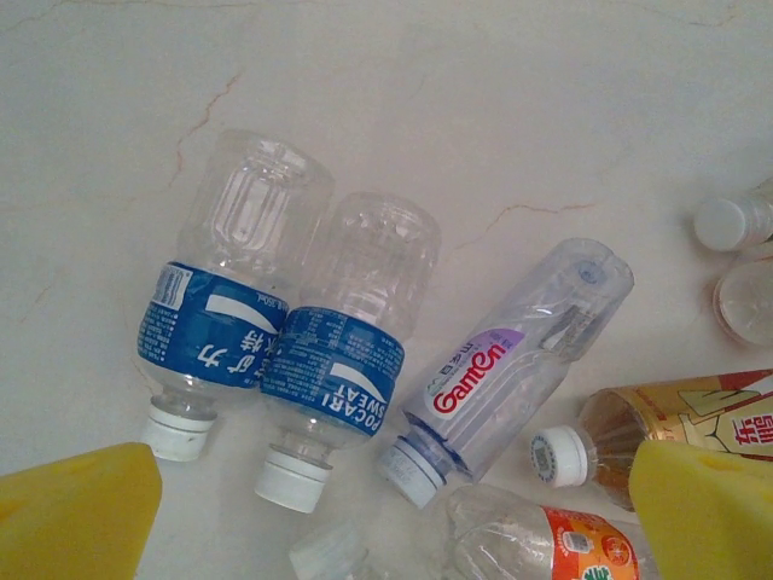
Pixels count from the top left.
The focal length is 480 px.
Give the depth of the purple-labelled bottle at (507, 364) relative to the camera. Answer in m. Round it.
0.24
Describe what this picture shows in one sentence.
Several plastic drink bottles with white caps lie on a pale, veined surface, with two yellow gripper fingers at the bottom corners.
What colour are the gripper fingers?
Yellow
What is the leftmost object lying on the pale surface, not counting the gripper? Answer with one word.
Bottle
